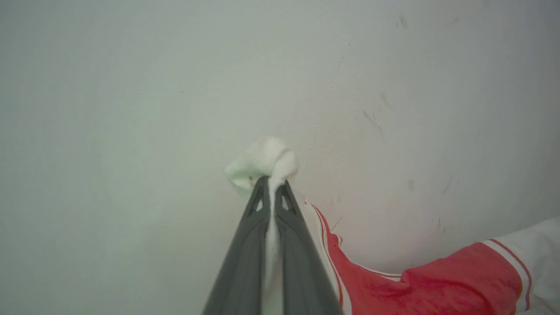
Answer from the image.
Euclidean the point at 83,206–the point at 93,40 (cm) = 13.8
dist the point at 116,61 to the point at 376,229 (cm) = 30.9
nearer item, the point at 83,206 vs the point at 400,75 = point at 83,206
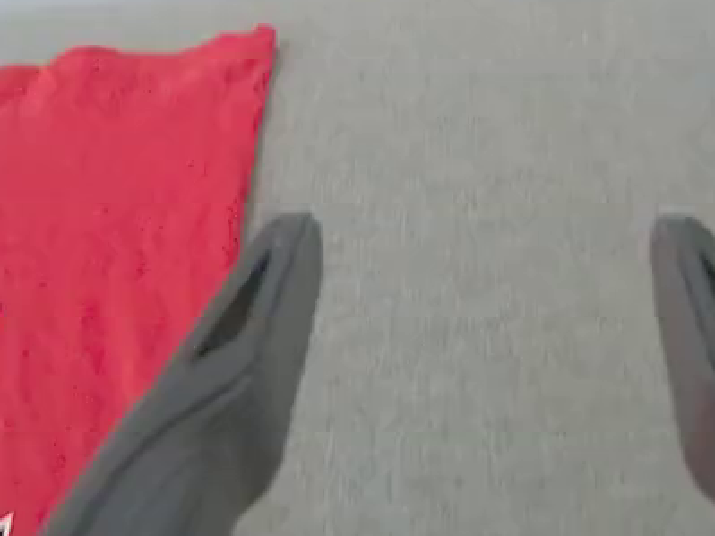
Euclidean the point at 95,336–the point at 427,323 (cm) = 11.7
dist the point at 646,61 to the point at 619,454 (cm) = 18.9
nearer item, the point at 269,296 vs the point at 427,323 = point at 269,296
